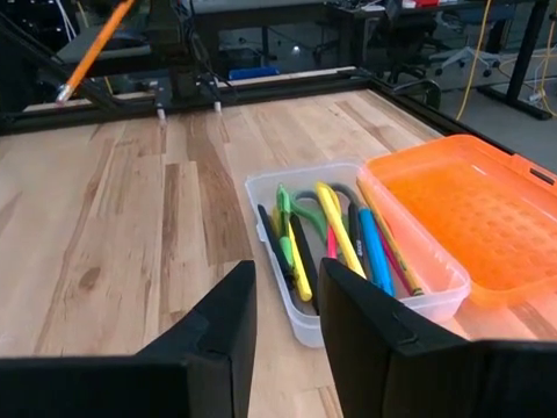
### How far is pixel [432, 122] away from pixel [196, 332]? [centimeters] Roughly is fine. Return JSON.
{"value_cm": 63}

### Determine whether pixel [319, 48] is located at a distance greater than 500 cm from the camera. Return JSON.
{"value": false}

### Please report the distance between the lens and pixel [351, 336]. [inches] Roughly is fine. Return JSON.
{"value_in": 3}

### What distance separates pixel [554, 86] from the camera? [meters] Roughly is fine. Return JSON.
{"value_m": 3.42}

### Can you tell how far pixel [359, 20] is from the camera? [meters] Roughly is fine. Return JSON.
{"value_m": 2.44}

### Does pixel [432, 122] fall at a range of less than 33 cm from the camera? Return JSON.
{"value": false}

